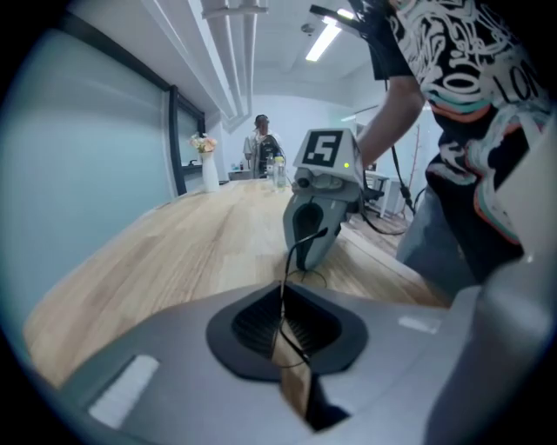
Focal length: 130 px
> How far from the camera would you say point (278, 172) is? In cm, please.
64.7
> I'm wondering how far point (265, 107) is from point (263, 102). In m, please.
0.139
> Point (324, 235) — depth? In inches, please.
6.3
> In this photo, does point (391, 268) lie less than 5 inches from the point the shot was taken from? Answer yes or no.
No.
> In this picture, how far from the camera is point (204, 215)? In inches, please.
15.5
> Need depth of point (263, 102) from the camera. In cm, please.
268.3
